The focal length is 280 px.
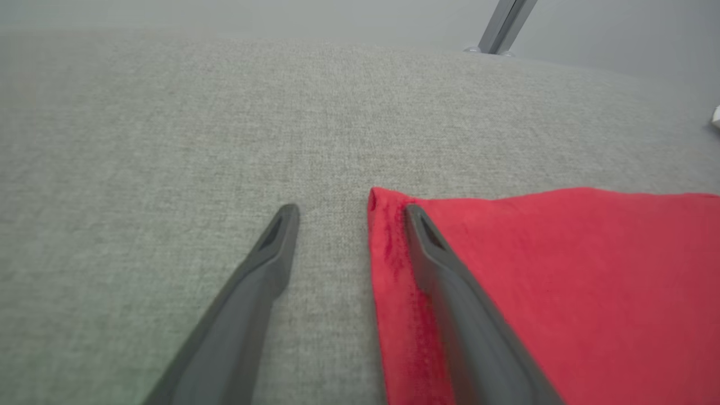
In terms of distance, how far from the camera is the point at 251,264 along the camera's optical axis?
7.4 cm

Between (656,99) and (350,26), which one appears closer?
(656,99)

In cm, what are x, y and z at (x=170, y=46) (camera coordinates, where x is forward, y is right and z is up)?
(17.5, -12.3, 9.6)

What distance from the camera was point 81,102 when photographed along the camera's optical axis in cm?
13.2

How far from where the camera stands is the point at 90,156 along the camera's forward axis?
111 millimetres

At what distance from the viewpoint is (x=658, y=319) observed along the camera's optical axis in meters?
0.091

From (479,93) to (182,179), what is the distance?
171 millimetres

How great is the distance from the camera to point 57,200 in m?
0.097

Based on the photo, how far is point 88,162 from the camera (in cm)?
10.9

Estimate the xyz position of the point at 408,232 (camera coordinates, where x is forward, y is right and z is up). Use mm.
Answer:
(99, 17, -14)

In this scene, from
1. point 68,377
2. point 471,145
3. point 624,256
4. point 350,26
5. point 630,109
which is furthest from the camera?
point 350,26

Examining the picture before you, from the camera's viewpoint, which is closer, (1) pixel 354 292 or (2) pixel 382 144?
(1) pixel 354 292

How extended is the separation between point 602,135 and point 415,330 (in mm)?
166

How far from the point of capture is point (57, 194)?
9.9 centimetres

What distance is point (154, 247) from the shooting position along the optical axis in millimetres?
91

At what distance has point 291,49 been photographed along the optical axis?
0.613 feet

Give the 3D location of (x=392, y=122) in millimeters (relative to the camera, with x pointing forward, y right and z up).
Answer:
(145, 18, 38)

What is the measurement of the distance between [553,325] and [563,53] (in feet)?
2.033

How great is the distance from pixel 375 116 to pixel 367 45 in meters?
0.088

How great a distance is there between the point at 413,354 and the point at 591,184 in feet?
0.398

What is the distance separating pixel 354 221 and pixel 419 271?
31 millimetres

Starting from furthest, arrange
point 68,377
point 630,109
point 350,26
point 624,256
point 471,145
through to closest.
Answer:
point 350,26 > point 630,109 > point 471,145 > point 624,256 > point 68,377

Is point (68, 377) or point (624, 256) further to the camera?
point (624, 256)
